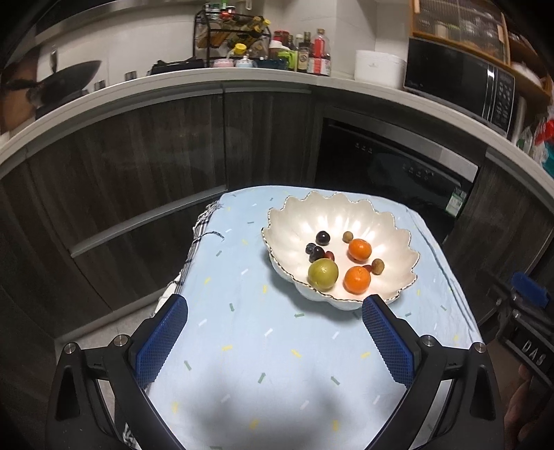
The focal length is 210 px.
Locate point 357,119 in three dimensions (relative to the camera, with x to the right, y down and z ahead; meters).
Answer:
(0.287, -0.398, 0.607)

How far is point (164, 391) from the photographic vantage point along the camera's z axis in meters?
0.190

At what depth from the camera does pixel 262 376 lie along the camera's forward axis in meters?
0.227

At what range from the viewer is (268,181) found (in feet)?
2.632

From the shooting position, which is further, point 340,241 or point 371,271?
point 340,241

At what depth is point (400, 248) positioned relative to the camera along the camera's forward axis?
1.178ft

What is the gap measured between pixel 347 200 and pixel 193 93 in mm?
479

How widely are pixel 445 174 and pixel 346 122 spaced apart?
386 mm

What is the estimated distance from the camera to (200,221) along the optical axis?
1.483 ft

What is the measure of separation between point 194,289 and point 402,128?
2.255 ft

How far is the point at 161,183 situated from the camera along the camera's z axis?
539 mm

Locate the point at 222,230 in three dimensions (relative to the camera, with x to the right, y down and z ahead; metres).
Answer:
(-0.105, -0.012, 0.433)

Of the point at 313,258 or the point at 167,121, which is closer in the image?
the point at 313,258

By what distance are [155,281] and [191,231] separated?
0.818 feet

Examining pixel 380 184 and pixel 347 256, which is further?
pixel 380 184

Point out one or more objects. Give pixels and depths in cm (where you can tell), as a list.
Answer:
- white scalloped bowl (301, 225): 43.2 cm
- wok (66, 83)
- green fruit (323, 273): 30.6 cm

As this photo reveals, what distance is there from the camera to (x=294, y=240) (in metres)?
0.412

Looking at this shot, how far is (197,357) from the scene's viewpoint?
0.237 m
